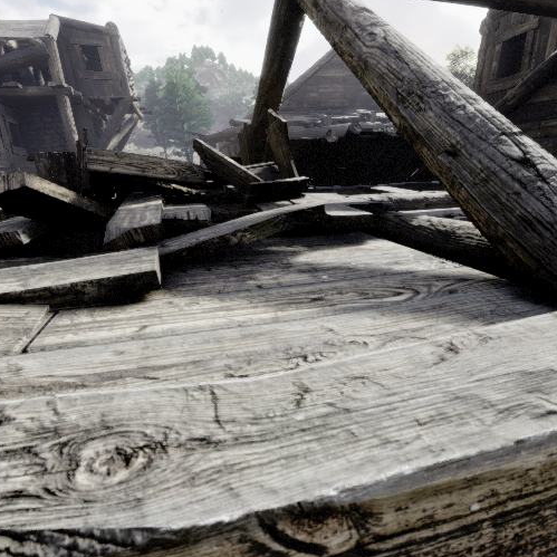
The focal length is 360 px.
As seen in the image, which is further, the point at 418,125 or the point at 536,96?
the point at 536,96

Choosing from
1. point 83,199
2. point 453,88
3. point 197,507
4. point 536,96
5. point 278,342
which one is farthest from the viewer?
point 536,96

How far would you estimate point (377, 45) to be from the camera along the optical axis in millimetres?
2658

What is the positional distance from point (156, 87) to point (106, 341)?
5331 cm

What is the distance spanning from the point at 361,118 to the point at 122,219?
670 inches

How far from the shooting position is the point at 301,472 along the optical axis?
62 cm

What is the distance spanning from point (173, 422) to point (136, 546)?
9.4 inches

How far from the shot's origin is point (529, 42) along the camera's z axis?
901 centimetres

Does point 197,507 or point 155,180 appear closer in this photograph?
point 197,507

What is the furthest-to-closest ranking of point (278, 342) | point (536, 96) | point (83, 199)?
point (536, 96) → point (83, 199) → point (278, 342)

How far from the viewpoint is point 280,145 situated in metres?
4.17

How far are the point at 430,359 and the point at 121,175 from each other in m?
3.21

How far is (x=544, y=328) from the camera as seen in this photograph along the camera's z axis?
1051 millimetres

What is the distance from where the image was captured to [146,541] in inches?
20.7

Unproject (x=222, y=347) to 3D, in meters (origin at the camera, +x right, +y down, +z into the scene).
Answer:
(-0.18, 0.23, 1.17)

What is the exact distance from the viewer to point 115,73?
1578cm

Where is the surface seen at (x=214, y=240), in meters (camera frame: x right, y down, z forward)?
(-0.40, -0.24, 2.22)

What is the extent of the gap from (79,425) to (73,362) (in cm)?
43

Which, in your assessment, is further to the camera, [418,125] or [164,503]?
[418,125]

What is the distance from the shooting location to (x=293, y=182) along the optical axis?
359 cm

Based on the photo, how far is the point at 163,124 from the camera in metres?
32.8

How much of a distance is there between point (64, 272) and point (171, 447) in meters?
1.36

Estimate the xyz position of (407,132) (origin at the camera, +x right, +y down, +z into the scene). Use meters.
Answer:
(0.83, -0.93, 2.28)
